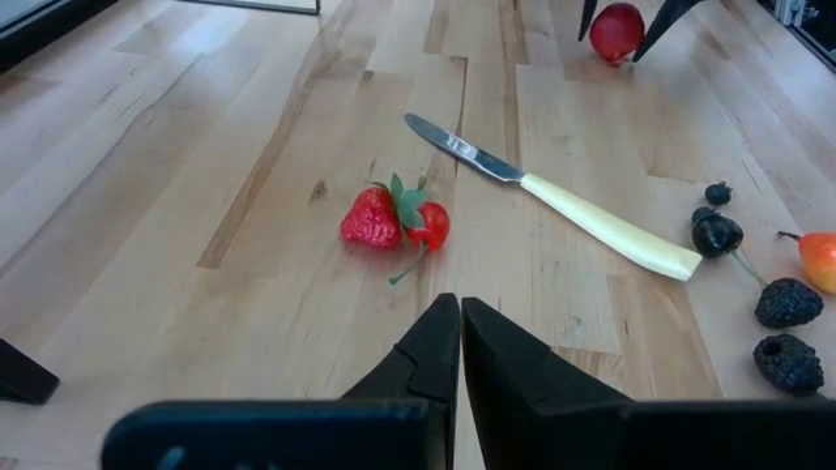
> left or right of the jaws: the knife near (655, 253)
Right
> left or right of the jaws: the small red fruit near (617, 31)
Right
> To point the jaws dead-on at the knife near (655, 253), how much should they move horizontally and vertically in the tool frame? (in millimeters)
Right by 117 millimeters, down by 31 millimeters
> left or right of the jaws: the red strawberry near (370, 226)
Left
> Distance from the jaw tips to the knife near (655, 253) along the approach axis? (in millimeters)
118 millimeters
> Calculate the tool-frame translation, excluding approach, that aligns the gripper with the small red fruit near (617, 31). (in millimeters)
Right by 165 millimeters, up by 102 millimeters
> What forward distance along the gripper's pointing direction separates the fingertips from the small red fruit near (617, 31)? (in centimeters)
32.4 centimeters
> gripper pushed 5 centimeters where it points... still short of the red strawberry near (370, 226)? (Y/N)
Y
